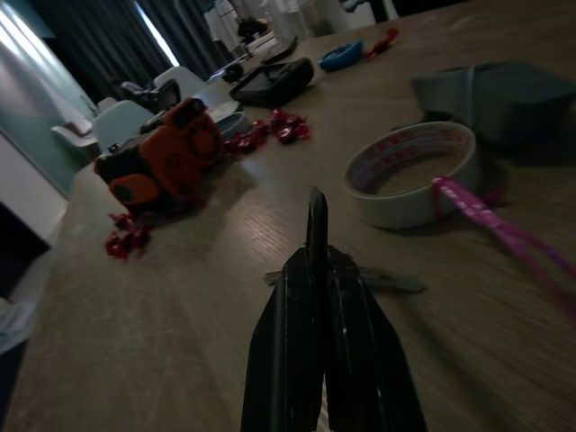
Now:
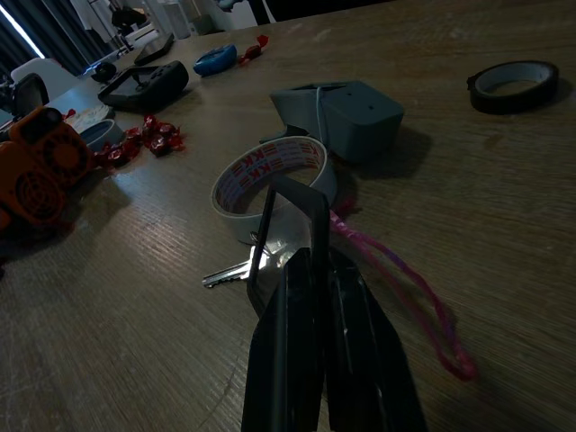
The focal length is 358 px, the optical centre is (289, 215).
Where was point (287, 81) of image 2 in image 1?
[420, 72]
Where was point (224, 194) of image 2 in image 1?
[355, 177]
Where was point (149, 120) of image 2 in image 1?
[277, 112]
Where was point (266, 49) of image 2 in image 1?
[396, 43]
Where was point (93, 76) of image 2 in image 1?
[223, 76]
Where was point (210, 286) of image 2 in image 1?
hidden
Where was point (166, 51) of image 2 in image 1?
[290, 52]
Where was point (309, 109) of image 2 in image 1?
[456, 91]
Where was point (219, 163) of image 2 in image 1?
[347, 150]
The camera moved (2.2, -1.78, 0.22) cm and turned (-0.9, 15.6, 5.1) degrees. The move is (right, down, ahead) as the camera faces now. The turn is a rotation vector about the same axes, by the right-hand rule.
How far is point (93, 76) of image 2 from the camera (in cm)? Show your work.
Match in image 1: (223, 76)
Lens distortion: small
Without the rotation = (223, 76) rotated by (0.9, -15.6, -5.1) degrees = (99, 67)
Disparity in y = 67 - 76 = -9 px, too small to triangulate
Estimated depth ≈ 86.6 cm
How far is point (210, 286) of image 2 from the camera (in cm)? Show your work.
Match in image 1: hidden, so can't triangulate
Estimated depth ≈ 21.4 cm
